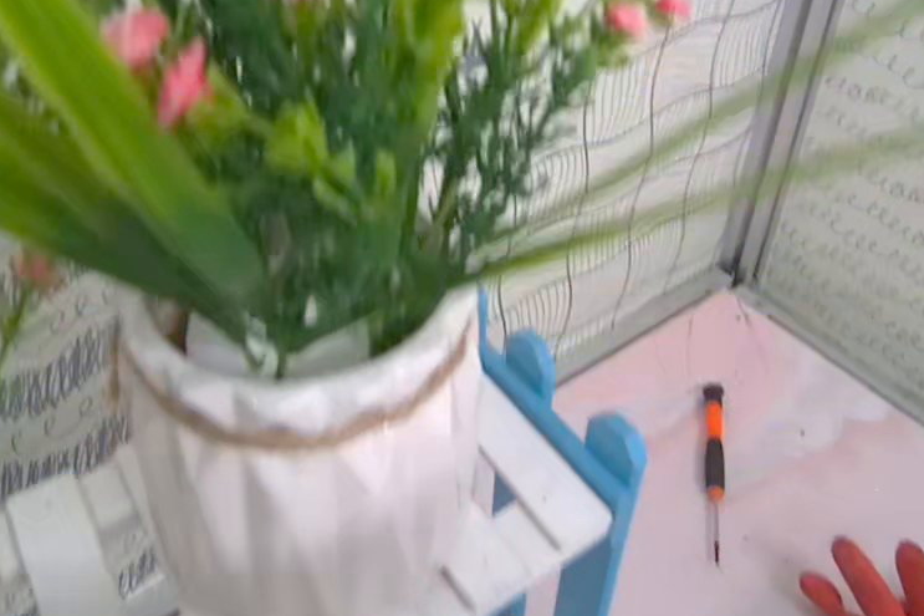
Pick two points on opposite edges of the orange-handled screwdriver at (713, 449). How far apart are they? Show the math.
True size ≈ 13.5 cm
Opposite edges: (712, 383), (717, 566)
Size in the image = √((717 - 712)² + (566 - 383)²) = 183 px
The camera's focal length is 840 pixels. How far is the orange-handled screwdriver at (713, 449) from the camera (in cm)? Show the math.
Depth = focal length · true size / size in the image = 840 · 13.5 / 183 = 62.0 cm
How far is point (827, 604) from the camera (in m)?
0.49
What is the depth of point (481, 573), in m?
0.23
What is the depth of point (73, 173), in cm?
12.0
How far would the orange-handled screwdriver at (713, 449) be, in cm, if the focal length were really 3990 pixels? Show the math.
Depth = focal length · true size / size in the image = 3990 · 13.5 / 183 = 294.3 cm
